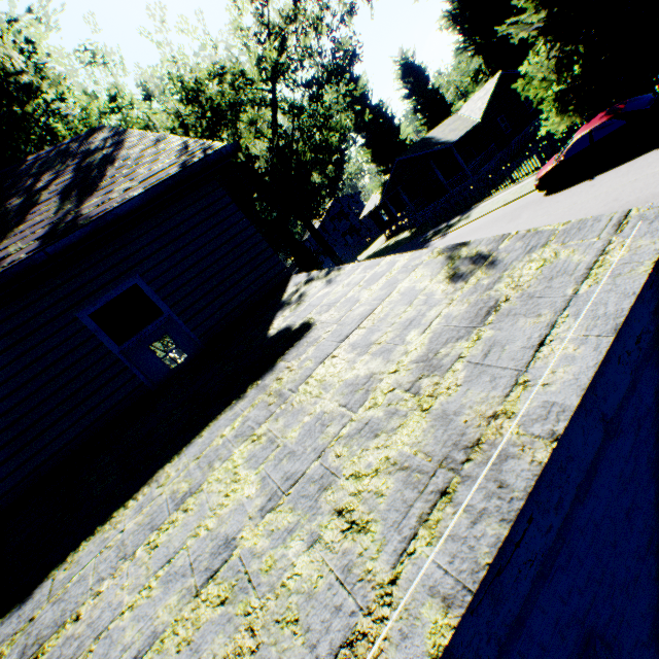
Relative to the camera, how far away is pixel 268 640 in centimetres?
120

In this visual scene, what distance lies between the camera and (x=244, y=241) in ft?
19.7

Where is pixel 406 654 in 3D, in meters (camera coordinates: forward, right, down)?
(0.96, 0.22, 0.95)

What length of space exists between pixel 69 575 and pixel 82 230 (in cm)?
425

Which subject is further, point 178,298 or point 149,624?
point 178,298

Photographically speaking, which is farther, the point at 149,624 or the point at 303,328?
the point at 303,328

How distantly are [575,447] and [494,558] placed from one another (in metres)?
0.60

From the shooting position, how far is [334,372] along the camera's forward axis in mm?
2494

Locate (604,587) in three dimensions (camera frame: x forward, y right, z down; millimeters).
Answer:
(1469, 1228, 1150)

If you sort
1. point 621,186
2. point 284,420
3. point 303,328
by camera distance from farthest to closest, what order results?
1. point 621,186
2. point 303,328
3. point 284,420

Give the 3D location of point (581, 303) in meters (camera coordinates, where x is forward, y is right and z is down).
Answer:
(1.66, 1.27, -0.13)

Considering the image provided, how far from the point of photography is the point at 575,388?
132 centimetres

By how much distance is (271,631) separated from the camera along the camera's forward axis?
4.01 ft

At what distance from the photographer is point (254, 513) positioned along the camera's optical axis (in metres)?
1.77

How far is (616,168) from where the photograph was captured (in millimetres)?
12234

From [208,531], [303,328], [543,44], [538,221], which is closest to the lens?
[208,531]

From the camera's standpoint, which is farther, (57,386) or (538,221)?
(538,221)

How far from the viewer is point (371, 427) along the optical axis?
179 centimetres

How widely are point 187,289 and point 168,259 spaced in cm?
57

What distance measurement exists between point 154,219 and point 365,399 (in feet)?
16.9

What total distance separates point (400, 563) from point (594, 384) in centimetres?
115

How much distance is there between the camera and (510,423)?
4.44 ft

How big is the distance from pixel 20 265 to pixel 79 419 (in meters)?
2.25
